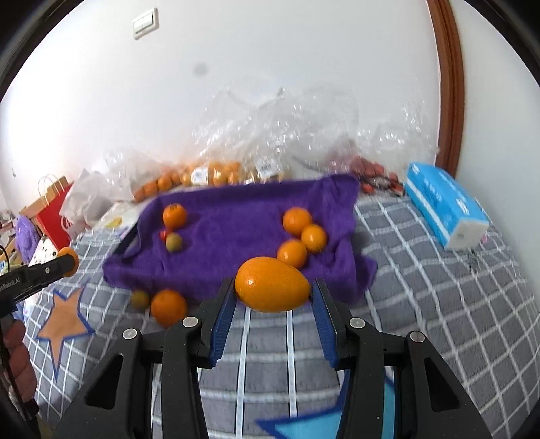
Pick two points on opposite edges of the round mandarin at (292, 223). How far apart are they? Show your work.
Real span ≈ 3.8 cm
Opposite edges: (286, 231), (305, 209)
Apparent span = √((305 − 286)² + (231 − 209)²) = 29 px
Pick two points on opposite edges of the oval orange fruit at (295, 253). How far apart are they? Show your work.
Real span ≈ 3.3 cm
Opposite edges: (280, 246), (307, 259)
Apparent span = √((307 − 280)² + (259 − 246)²) = 30 px
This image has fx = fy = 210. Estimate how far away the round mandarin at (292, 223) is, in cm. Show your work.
Distance = focal length × real span ÷ apparent span = 210 × 3.8 ÷ 29 = 27.5 cm
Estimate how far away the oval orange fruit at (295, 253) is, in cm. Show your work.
Distance = focal length × real span ÷ apparent span = 210 × 3.3 ÷ 30 = 23.1 cm
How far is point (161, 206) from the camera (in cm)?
36.2
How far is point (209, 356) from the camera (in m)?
0.06
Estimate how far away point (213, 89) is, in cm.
40.6
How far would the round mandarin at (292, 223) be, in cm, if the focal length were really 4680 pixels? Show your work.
Distance = focal length × real span ÷ apparent span = 4680 × 3.8 ÷ 29 = 613.2 cm
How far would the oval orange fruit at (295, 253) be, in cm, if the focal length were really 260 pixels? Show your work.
Distance = focal length × real span ÷ apparent span = 260 × 3.3 ÷ 30 = 28.6 cm
